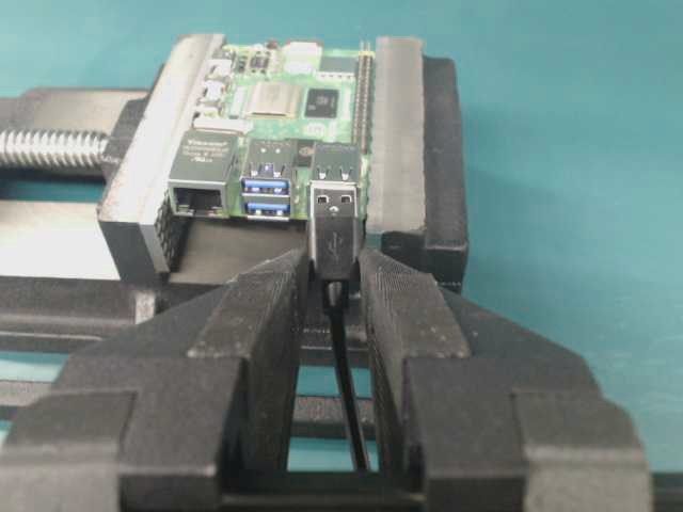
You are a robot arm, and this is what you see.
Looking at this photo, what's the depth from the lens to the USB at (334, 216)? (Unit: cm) 18.5 cm
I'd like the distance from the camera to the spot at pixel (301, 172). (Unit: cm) 22.2 cm
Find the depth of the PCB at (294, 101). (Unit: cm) 24.7 cm
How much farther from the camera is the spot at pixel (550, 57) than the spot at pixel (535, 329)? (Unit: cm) 13.8 cm
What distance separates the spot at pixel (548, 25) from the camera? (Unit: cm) 42.6 cm
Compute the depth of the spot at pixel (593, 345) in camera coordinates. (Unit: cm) 25.7 cm
